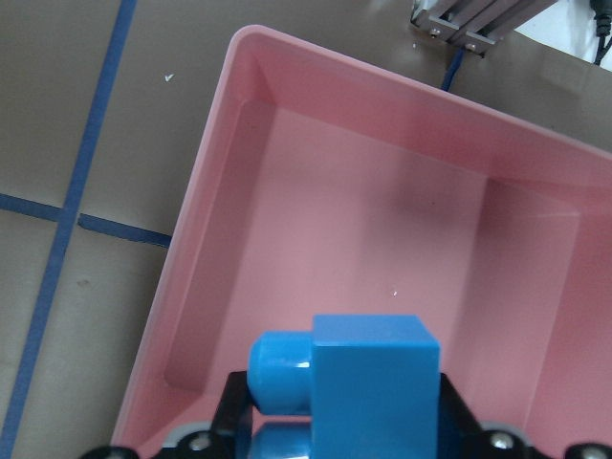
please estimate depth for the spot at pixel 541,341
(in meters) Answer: About 0.380 m
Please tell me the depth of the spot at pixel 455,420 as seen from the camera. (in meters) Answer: About 0.120 m
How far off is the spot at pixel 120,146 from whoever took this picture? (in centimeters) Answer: About 31.8 cm
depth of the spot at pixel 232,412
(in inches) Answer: About 4.9 in
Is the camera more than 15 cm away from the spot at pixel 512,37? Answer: Yes
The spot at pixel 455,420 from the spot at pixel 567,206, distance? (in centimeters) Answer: About 32.7 cm
